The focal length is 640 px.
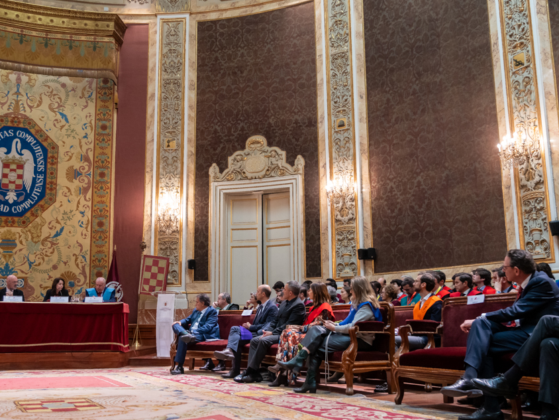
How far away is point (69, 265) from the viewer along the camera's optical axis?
11.2 m

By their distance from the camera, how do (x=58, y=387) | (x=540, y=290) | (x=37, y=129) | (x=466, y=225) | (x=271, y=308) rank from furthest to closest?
(x=37, y=129) > (x=466, y=225) > (x=271, y=308) > (x=58, y=387) > (x=540, y=290)

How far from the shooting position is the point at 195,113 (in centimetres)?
1186

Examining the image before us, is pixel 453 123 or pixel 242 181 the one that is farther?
pixel 242 181

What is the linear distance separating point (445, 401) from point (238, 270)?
7.07 m

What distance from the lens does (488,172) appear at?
877 centimetres

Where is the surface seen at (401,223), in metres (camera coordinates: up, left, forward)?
(-0.20, -1.86, 9.86)

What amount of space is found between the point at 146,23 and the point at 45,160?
3.30 m

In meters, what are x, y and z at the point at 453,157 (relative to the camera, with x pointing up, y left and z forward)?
(0.76, -2.50, 9.26)

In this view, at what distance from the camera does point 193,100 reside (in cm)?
1190

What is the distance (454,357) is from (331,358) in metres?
1.70

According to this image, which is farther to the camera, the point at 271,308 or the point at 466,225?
the point at 466,225

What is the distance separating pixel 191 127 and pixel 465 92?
504 cm

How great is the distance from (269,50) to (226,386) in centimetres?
723

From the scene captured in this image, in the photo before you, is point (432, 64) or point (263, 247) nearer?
point (432, 64)

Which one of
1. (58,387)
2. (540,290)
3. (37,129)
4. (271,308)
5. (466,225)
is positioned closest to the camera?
(540,290)

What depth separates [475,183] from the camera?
891 cm

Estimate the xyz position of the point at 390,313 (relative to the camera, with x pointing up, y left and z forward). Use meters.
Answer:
(-0.92, -0.98, 5.73)

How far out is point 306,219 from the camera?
36.3 feet

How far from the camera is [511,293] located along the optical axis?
446cm

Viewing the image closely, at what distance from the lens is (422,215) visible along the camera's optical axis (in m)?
9.57

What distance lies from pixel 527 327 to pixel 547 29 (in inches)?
215

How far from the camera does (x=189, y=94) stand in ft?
39.1
